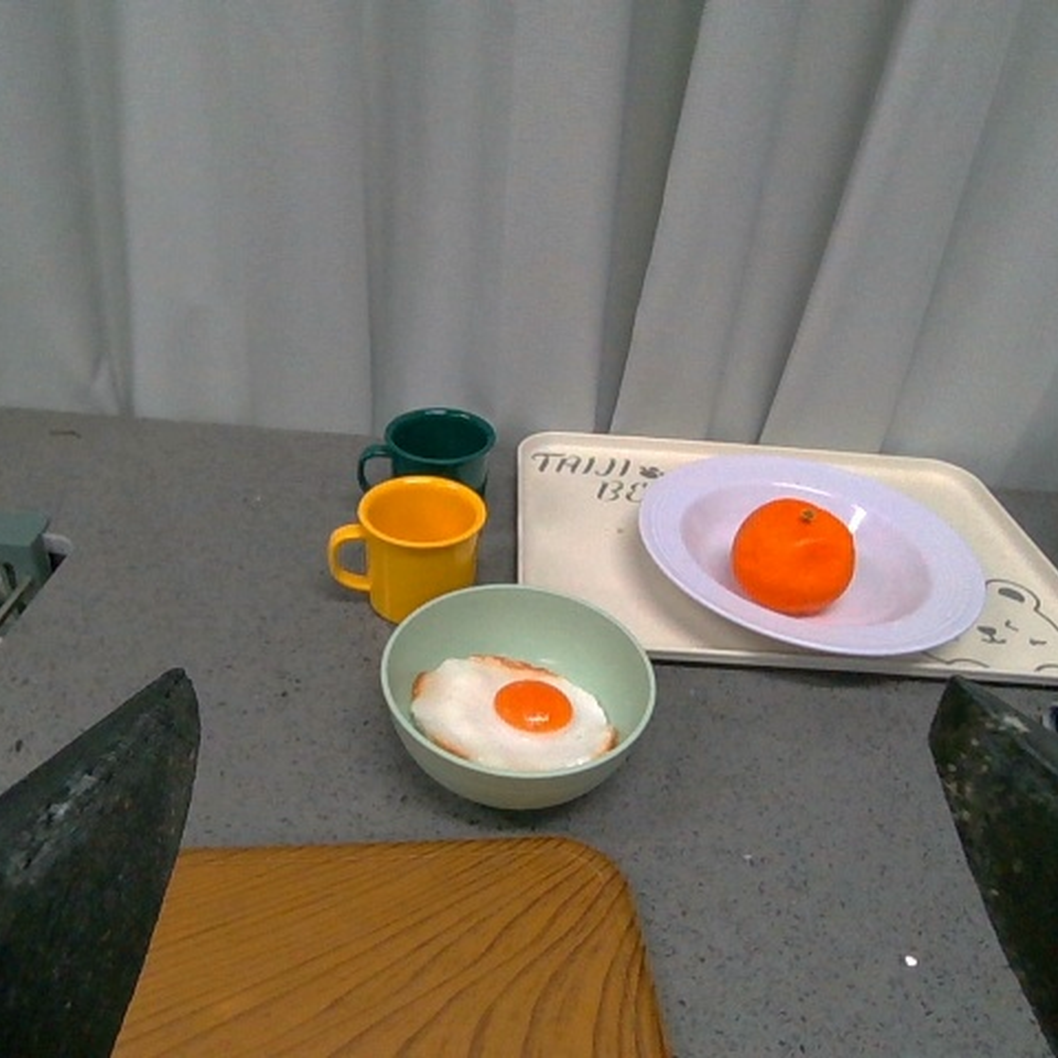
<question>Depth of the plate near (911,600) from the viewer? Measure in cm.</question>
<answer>It's 58.6cm away.</answer>
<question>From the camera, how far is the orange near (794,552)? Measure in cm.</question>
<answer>It's roughly 53.8cm from the lens.</answer>
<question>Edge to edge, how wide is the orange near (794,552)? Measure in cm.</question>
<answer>Roughly 7.3cm.</answer>
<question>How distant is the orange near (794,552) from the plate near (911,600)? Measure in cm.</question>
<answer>Around 11.3cm.</answer>
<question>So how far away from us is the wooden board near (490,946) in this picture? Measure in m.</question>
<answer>0.359m, roughly.</answer>
